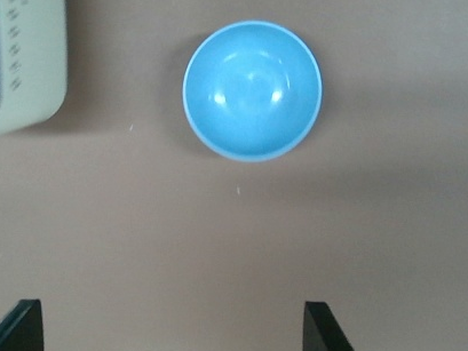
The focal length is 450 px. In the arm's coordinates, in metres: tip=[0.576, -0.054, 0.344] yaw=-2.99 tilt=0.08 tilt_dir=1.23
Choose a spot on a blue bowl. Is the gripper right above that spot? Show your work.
Blue bowl: at (251, 93)
Spot straight below the gripper: (203, 166)
Error right in the picture: about 0.053 m
Error up in the picture: about 0.082 m
Picture right, in the arm's axes = (cos(yaw), sin(yaw)) = (cos(-2.99), sin(-2.99)) = (-0.989, -0.151)
Picture up, in the arm's axes = (-sin(yaw), cos(yaw)) = (0.151, -0.989)
Move = error right * picture right + error up * picture up = 0.053 * (-0.989, -0.151) + 0.082 * (0.151, -0.989) = (-0.040, -0.089) m
New position = tip + move = (0.576, -0.054) + (-0.040, -0.089) = (0.536, -0.143) m
Length of the move = sqrt((-0.040)^2 + (-0.089)^2) = 0.098 m
Lined up (within 0.02 m)? 0.098 >= 0.02, so no
